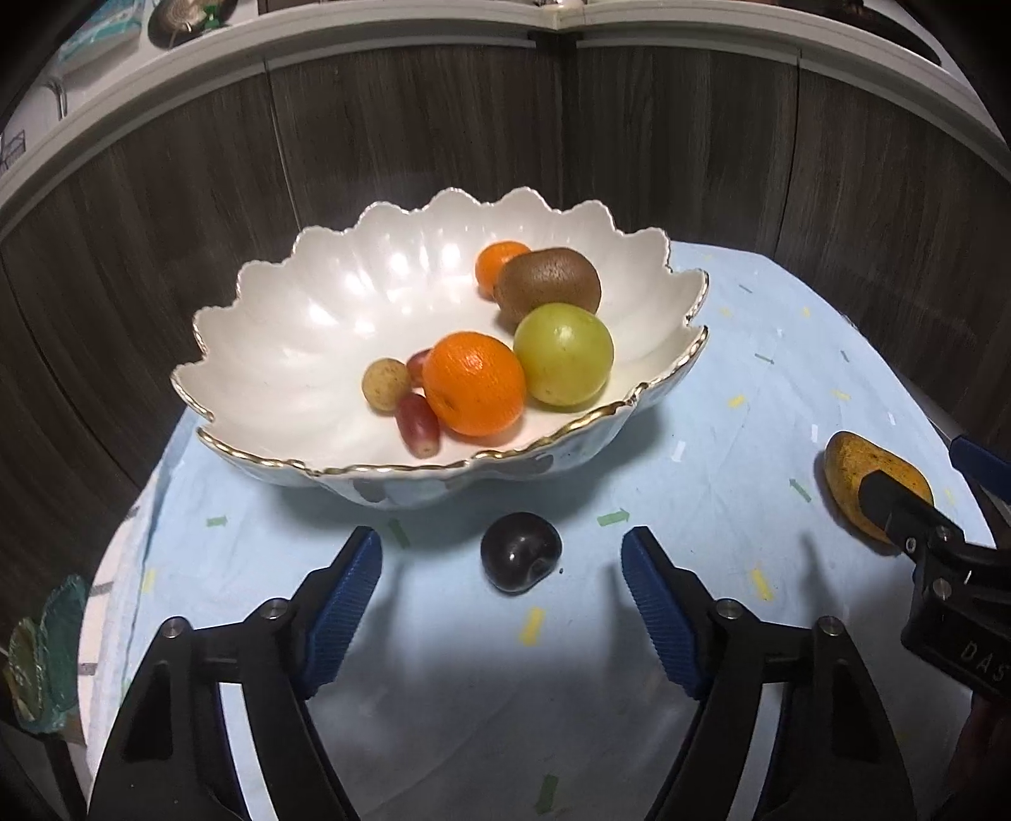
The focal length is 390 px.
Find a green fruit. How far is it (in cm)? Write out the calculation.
Location: (563, 348)
Opposite edges: (548, 304), (582, 401)
Size in the image = √((582 − 548)² + (401 − 304)²) = 103 px
Real size ≈ 4.7 cm
Depth = focal length × real size / size in the image = 390 × 4.7 / 103 = 17.8 cm
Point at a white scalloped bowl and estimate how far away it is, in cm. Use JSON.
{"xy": [384, 286], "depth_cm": 27.7}
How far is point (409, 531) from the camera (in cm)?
15.6
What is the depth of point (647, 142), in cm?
40.8
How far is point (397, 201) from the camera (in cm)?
44.1
